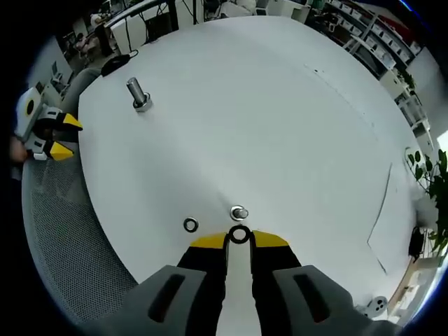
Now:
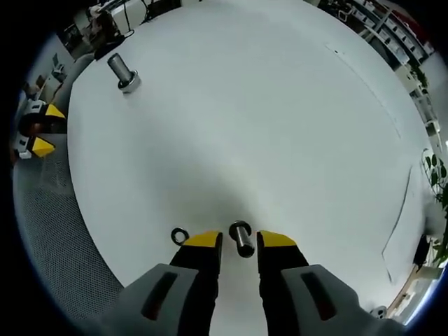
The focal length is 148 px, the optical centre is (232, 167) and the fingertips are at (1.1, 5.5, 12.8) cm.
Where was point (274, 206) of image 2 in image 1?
[261, 209]
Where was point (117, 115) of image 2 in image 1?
[133, 131]
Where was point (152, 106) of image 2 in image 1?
[165, 126]
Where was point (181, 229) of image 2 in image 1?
[192, 219]
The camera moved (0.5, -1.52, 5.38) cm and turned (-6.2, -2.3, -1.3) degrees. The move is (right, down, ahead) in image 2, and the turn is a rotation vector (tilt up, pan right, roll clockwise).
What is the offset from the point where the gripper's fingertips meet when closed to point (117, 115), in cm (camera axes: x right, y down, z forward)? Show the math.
Match in image 1: (133, 131)
Lens distortion: too large to triangulate
Depth ≈ 15.4 cm
Right of the camera ≈ -16.4 cm
Down from the camera ≈ -7.4 cm
From the fingertips = (right, down, depth) − fingertips = (-16.4, -7.4, 15.4) − (1.1, 5.5, 12.8) = (-17.5, -12.9, 2.6) cm
Would the fingertips close on that exact spot? no
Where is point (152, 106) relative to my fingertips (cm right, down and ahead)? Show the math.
Match in image 1: (165, 126)
Lens distortion: too large to triangulate
Depth ≈ 15.7 cm
Right of the camera ≈ -10.2 cm
Down from the camera ≈ -7.8 cm
From the fingertips = (right, down, depth) − fingertips = (-10.2, -7.8, 15.7) − (1.1, 5.5, 12.8) = (-11.3, -13.3, 2.9) cm
Would the fingertips close on that exact spot? no
